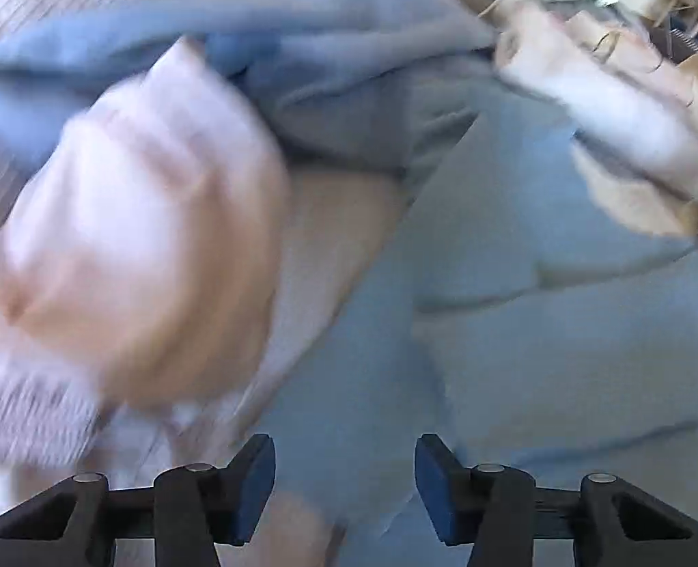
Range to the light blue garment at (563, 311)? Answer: 24.9 cm.
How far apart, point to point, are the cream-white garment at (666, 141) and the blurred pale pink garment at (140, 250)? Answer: 34.6 cm.
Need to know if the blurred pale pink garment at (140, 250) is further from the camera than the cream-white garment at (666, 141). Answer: No.
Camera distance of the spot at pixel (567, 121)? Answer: 29.3 cm.
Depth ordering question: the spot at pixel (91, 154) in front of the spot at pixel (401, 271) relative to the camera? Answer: Yes.
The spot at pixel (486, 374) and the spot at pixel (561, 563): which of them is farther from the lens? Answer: The spot at pixel (486, 374).
